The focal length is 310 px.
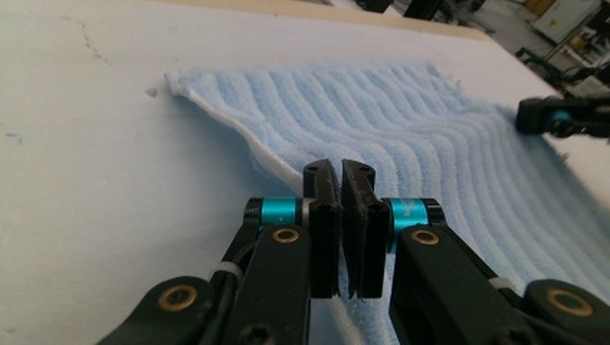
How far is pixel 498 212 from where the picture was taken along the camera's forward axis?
200 mm

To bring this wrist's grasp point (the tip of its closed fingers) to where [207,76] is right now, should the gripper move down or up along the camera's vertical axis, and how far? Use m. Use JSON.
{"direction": "up", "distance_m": 0.062}

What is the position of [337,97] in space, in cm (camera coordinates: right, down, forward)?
(2.2, -5.2, 21.6)

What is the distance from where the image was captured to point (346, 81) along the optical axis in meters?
0.23

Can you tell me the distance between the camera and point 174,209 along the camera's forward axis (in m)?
0.13

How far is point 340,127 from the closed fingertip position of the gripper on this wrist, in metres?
0.09

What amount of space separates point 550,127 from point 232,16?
0.821ft

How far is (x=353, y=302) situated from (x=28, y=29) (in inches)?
7.89

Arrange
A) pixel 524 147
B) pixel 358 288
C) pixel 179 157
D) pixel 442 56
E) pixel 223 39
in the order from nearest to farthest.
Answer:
pixel 358 288, pixel 179 157, pixel 223 39, pixel 524 147, pixel 442 56

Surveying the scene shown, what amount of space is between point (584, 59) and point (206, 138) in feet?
14.05

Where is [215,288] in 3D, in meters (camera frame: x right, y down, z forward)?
(-0.018, 0.022, 0.061)

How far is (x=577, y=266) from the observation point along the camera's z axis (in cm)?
20.0

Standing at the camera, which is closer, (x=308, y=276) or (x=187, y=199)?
(x=308, y=276)

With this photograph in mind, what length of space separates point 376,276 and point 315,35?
0.24m

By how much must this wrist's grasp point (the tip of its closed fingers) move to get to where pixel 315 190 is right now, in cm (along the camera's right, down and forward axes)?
(-0.7, -0.2, -2.3)

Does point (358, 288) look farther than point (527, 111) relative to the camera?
No

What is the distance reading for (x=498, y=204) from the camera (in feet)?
0.67

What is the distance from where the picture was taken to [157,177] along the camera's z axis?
13.2cm

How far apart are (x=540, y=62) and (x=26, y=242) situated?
3890mm

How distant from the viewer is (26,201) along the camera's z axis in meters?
0.11

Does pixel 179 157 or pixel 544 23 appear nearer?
pixel 179 157

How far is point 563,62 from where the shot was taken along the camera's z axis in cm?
303.7

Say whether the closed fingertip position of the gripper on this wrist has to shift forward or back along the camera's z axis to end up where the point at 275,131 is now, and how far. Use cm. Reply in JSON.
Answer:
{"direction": "forward", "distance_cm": 6.3}

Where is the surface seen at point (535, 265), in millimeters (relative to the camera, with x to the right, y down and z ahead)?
(140, 56, 187)

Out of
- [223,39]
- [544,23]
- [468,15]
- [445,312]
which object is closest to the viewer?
[445,312]

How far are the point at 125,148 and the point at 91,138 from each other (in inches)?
0.55

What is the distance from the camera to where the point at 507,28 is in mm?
3268
